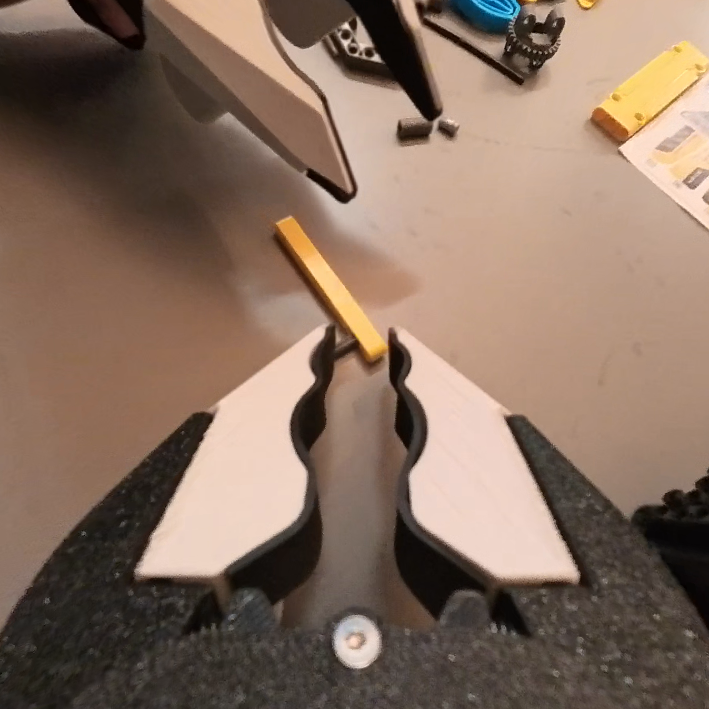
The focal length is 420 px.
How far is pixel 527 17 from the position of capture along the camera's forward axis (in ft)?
0.72

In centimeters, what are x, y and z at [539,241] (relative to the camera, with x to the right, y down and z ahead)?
(8.7, -5.3, 19.9)

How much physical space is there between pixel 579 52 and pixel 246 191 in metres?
0.21

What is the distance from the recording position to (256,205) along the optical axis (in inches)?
7.43

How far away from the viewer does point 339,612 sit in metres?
0.14

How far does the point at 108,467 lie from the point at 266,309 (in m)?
0.08

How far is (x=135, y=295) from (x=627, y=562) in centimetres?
17.4

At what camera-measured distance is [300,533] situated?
0.07 m

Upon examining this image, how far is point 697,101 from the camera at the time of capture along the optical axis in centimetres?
24.5

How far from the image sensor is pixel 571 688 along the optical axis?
0.05m

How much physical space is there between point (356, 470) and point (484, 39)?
0.810 feet

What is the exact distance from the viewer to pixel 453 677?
4.7cm

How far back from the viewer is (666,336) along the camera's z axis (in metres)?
0.19

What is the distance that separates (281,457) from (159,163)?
16.4cm

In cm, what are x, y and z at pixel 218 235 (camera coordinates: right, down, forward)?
(-5.7, -4.9, 18.1)

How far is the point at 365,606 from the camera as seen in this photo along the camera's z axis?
13.9cm

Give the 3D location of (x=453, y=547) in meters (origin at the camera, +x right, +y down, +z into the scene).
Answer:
(0.016, 0.031, 0.066)
